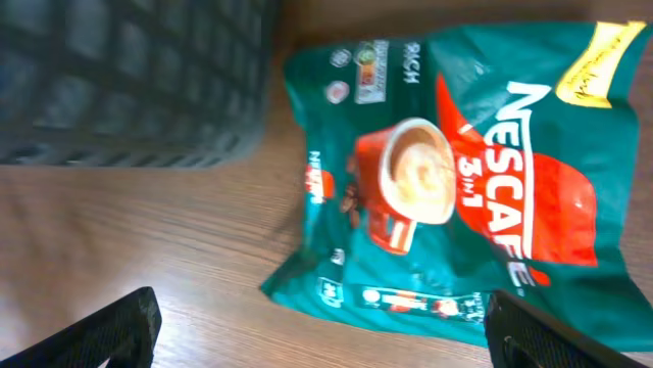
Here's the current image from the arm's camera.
With 180 millimetres more along my pointing direction, would I still be short of the green Nescafe bag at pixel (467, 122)?
Answer: no
Looking down from my wrist, is the green Nescafe bag off to my left?
Answer: no
